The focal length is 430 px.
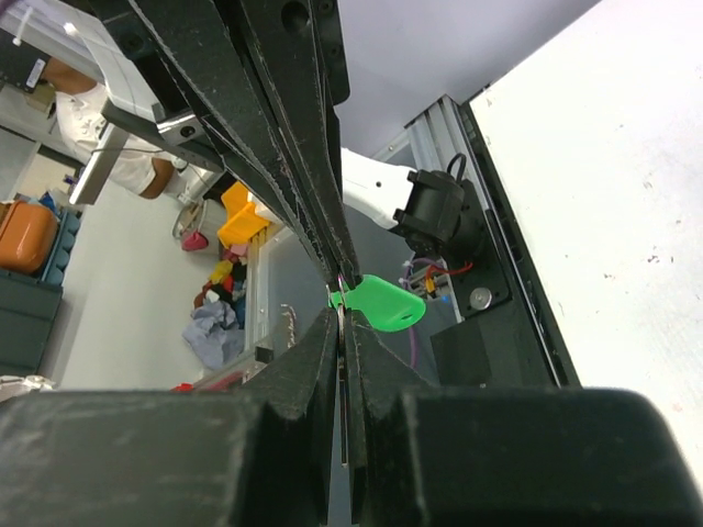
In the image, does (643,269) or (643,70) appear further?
(643,70)

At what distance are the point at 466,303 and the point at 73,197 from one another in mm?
742

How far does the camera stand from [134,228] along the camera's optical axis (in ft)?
8.781

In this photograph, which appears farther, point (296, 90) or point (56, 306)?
point (56, 306)

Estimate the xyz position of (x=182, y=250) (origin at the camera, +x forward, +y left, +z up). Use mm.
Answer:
(2835, 1092, 74)

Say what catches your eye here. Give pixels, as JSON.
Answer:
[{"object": "keyring", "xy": [381, 304]}]

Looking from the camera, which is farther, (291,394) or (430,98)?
(430,98)

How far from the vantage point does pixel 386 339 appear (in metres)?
0.648

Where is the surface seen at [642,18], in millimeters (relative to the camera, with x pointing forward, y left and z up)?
(524, -358, 299)

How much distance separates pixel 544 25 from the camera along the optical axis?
637 mm

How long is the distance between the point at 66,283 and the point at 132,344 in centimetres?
45.3

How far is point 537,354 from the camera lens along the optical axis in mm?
474

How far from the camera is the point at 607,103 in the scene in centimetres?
51.7

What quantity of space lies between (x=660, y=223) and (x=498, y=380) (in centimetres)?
23.4

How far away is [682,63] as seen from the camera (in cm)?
46.9

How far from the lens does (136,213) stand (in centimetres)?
275.3

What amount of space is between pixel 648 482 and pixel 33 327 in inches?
93.72

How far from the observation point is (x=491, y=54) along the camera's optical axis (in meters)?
0.670
